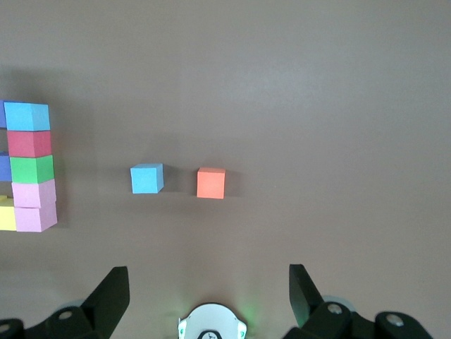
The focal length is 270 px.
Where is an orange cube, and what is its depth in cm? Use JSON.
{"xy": [210, 178], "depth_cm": 61.9}
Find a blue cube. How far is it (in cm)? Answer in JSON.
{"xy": [5, 165], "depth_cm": 63.3}
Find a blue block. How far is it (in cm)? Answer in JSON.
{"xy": [146, 174], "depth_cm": 61.5}
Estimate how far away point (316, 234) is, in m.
0.704
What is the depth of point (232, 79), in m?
0.633
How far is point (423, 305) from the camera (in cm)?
73.7
